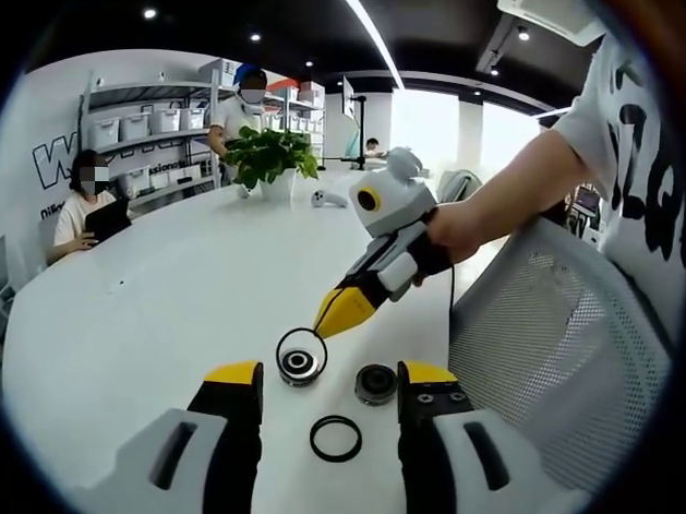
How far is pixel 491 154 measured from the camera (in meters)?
3.99

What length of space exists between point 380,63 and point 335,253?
4.84 meters

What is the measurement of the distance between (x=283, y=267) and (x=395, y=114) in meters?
5.39

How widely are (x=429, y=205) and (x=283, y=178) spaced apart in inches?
27.72

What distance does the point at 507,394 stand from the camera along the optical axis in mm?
151

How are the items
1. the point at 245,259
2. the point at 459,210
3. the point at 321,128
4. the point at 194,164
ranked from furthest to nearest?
the point at 321,128
the point at 194,164
the point at 245,259
the point at 459,210

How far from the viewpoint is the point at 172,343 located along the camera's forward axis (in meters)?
0.23

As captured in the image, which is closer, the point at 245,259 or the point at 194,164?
the point at 245,259

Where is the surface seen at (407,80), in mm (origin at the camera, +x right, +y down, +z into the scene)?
(1454, -3962, 3915)

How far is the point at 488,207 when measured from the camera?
224 millimetres

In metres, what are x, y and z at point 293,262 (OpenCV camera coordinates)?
(-0.093, 0.010, 0.430)

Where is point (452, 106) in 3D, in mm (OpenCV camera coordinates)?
(2458, -3382, 3955)

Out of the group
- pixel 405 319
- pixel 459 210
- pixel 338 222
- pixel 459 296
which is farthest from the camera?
pixel 338 222

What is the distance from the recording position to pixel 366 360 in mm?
238

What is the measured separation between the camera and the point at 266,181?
0.79m

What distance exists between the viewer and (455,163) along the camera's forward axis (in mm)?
4446

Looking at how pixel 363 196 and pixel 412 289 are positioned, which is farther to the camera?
pixel 412 289

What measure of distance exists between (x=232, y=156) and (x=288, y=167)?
21.1cm

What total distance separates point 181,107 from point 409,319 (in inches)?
125.48

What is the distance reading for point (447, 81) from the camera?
3443 mm

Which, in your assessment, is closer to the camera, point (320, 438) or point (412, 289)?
point (320, 438)

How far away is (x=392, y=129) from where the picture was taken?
15.159ft

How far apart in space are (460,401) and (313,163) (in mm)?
864
